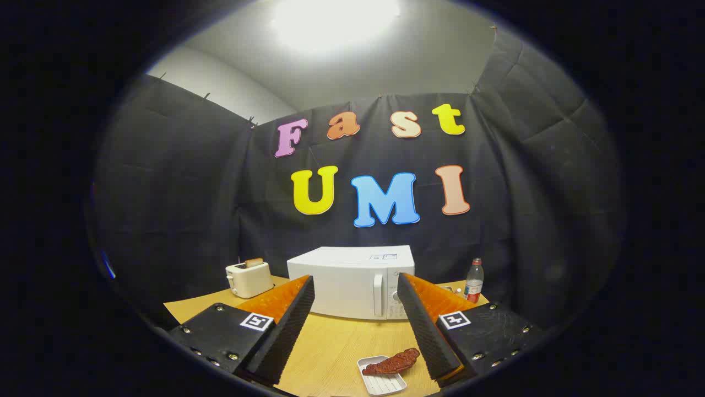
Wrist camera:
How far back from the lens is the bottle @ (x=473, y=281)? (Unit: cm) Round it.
About 41 centimetres.
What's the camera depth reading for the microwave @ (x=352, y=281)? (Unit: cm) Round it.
About 47 centimetres.
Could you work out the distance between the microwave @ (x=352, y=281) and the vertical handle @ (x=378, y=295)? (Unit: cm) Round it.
About 8 centimetres.
